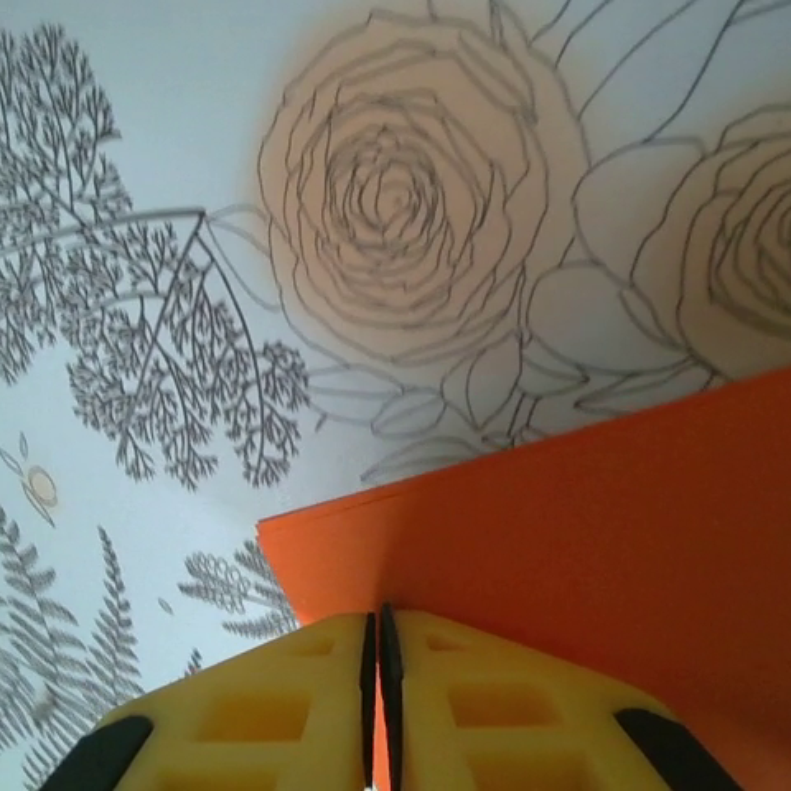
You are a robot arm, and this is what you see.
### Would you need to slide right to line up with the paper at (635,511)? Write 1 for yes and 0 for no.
1

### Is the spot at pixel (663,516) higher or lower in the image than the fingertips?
higher

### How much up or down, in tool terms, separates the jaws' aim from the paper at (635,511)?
up by 30 millimetres

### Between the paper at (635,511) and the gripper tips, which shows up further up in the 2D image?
the paper at (635,511)

